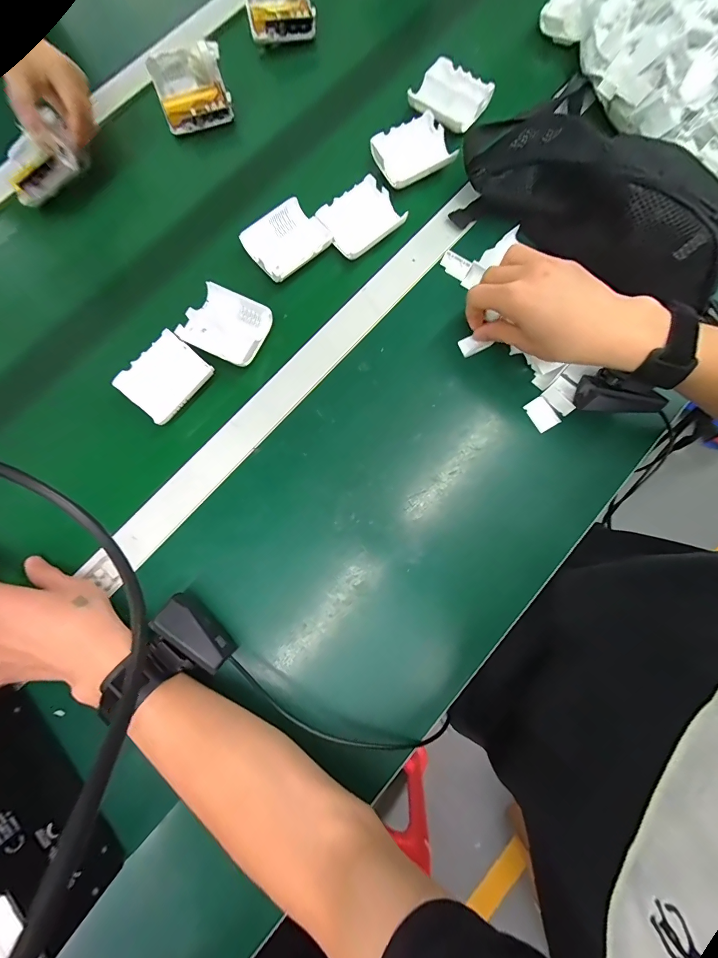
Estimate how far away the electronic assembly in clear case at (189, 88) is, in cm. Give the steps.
Edges: (179, 47), (203, 131)
Real size ≈ 10.5 cm
Size in pixels = √((203 - 179)² + (131 - 47)²) = 87 px
Focal length ≈ 370 px
Distance from the camera = focal length × real size / size in pixels = 370 × 10.5 / 87 = 44.7 cm
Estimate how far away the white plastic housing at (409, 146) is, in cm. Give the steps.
Edges: (377, 166), (444, 128)
Real size ≈ 8.9 cm
Size in pixels = √((444 - 377)² + (166 - 128)²) = 77 px
Distance from the camera = focal length × real size / size in pixels = 370 × 8.9 / 77 = 42.8 cm
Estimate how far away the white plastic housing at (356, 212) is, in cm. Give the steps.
Edges: (332, 239), (389, 196)
Real size ≈ 8.0 cm
Size in pixels = √((389 - 332)² + (239 - 196)²) = 71 px
Distance from the camera = focal length × real size / size in pixels = 370 × 8.0 / 71 = 41.7 cm
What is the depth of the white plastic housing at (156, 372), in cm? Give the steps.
Edges: (190, 347), (136, 405)
Real size ≈ 8.2 cm
Size in pixels = √((190 - 136)² + (405 - 347)²) = 79 px
Distance from the camera = focal length × real size / size in pixels = 370 × 8.2 / 79 = 38.4 cm
